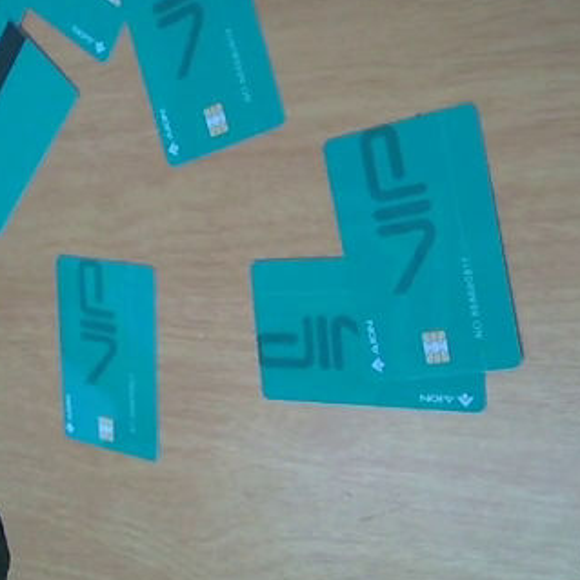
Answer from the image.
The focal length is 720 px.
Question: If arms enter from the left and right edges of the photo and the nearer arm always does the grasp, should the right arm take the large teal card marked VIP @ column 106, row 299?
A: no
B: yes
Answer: A

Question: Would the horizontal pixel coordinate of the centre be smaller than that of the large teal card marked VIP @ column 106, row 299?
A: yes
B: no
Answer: B

